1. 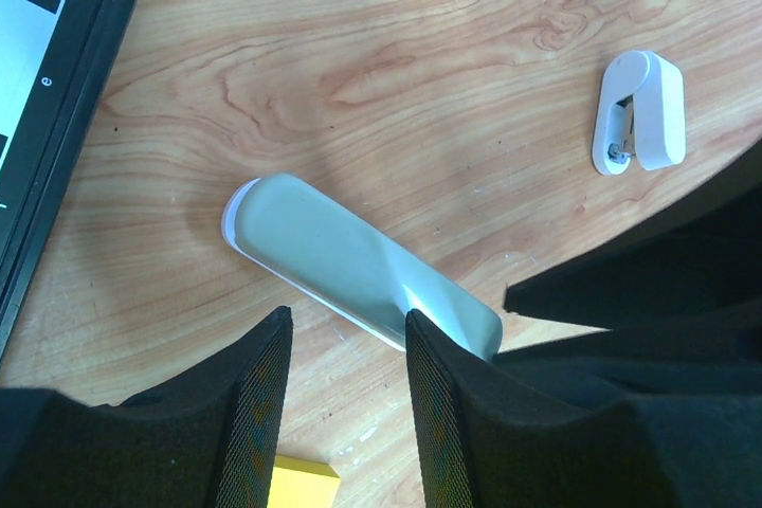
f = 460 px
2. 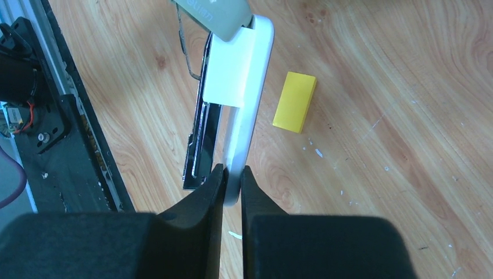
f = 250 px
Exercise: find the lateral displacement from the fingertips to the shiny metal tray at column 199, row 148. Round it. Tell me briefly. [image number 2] Probably 2 cm left.
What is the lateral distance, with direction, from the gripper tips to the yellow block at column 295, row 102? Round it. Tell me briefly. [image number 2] Around 5 cm right.
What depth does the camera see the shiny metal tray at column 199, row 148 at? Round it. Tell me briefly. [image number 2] It's about 13 cm away.
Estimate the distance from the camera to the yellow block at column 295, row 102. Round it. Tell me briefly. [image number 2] Estimated at 22 cm.
